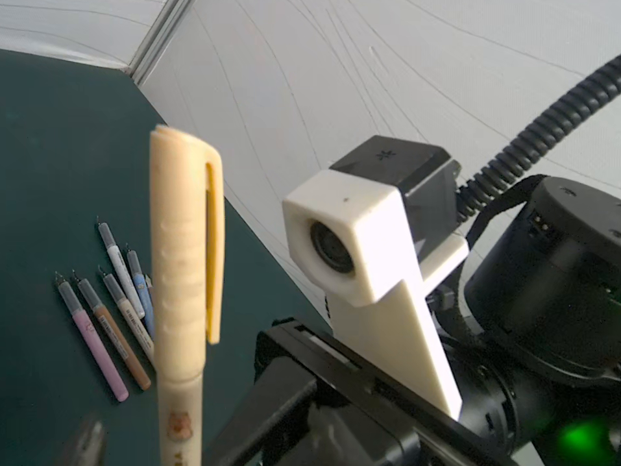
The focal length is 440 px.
Measured from the camera, the farther of the tan pen located at (180,424) and point (429,231) is point (429,231).
Out of point (77,143) and point (559,199), the one further from the camera is point (77,143).
Measured in 3D, the distance from point (77,143) to the tan pen located at (180,424) is 52.1 cm.
In this image, the depth of point (361,48) is roughly 67.2 cm.
The segment joining point (409,36) and point (615,304) has a length of 54.6 cm.
Along the optical axis, point (615,304) is offset behind point (182,319) by 10.6 cm.
The z-distance from the camera to point (409,36) is 65.0 cm.
